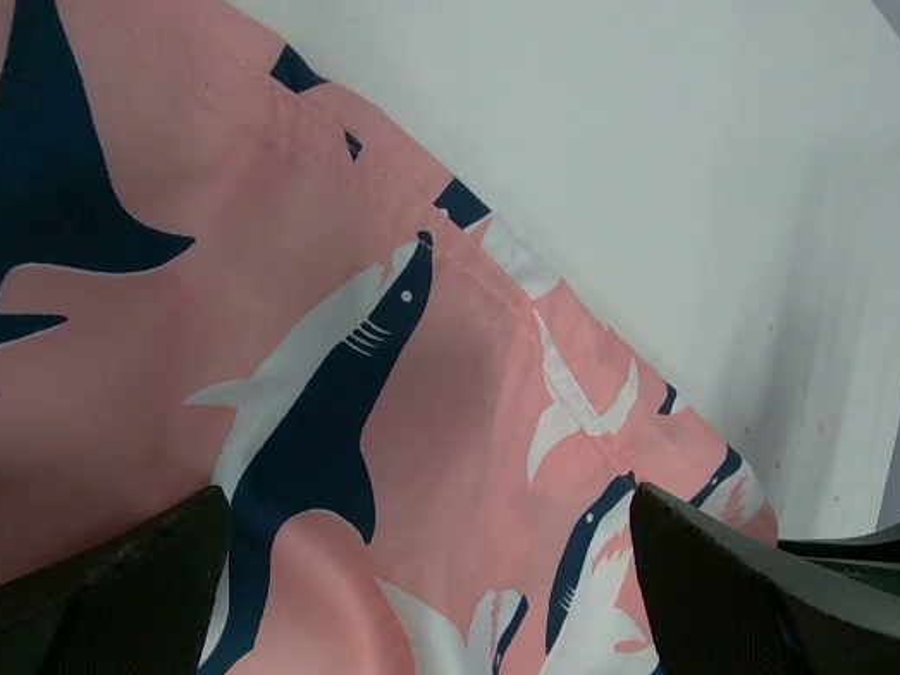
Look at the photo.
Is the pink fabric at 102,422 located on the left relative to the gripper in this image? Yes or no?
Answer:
yes
